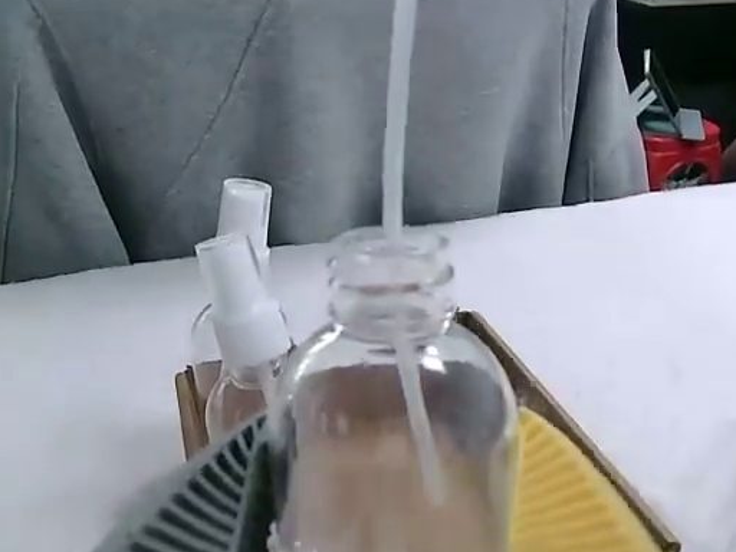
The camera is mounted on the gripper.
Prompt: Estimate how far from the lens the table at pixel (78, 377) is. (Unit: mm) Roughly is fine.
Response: 337

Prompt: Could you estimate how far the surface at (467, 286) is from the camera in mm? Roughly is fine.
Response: 392

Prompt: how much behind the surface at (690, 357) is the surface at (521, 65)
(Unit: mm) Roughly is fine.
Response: 99

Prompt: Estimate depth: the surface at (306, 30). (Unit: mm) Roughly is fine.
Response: 403

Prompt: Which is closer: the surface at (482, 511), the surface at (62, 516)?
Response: surface at (482, 511)

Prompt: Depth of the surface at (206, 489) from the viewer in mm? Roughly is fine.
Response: 94

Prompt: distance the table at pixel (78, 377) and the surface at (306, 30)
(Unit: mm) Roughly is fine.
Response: 242

